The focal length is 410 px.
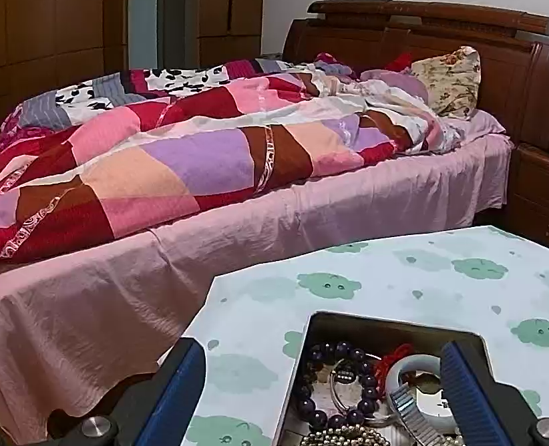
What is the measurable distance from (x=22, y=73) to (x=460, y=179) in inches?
115.73

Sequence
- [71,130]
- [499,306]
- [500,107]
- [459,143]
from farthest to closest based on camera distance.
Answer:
[500,107] > [459,143] > [71,130] > [499,306]

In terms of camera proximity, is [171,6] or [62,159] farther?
[171,6]

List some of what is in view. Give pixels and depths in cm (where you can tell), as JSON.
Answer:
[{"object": "purple bead bracelet", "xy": [350, 380]}, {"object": "metal watch band", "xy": [414, 413]}, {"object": "cloud-print cloth", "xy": [450, 283], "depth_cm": 43.2}]

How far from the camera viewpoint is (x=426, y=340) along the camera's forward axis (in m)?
0.315

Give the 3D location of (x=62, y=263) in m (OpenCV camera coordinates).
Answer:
(-0.421, 0.075, 0.733)

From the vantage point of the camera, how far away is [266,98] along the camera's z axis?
134.7 centimetres

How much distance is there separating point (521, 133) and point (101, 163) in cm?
166.9

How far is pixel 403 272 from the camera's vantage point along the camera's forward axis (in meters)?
0.451

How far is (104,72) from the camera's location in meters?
2.878

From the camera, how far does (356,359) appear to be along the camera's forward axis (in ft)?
1.057

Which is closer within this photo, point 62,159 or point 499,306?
point 499,306

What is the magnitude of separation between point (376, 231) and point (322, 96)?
2.265 ft

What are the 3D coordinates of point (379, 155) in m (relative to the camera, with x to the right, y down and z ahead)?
(0.326, -0.215, 1.254)

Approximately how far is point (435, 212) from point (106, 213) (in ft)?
3.372

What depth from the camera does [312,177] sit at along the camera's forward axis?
110.9 cm

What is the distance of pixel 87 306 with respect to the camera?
753 mm

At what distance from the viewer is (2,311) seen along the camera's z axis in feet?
2.138
